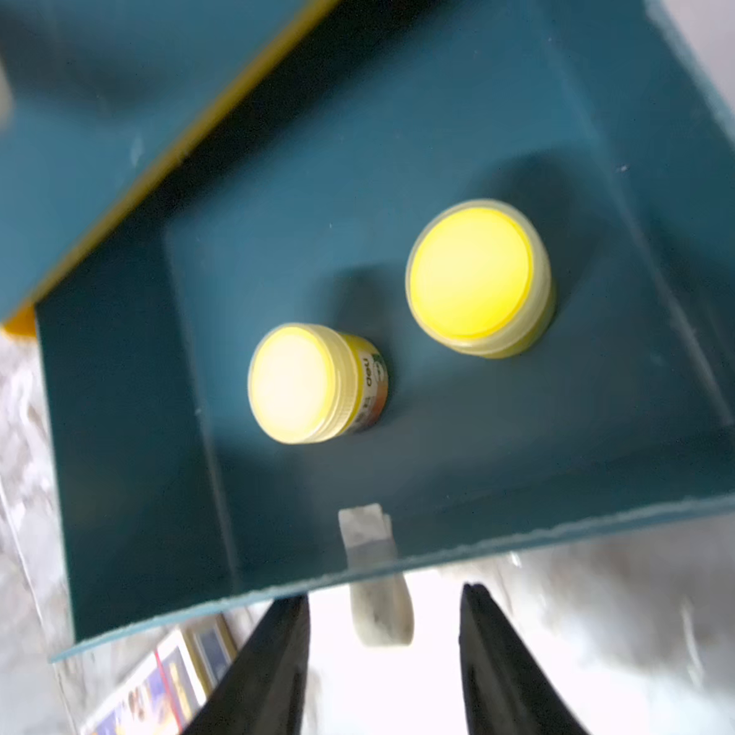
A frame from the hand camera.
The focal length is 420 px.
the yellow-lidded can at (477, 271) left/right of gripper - Right
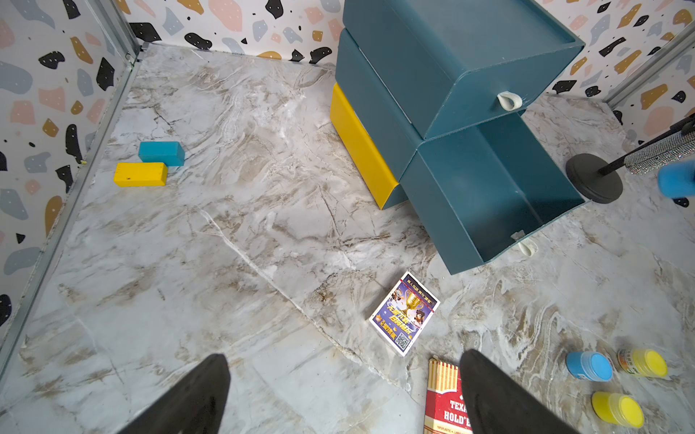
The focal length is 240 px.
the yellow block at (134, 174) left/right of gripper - Left
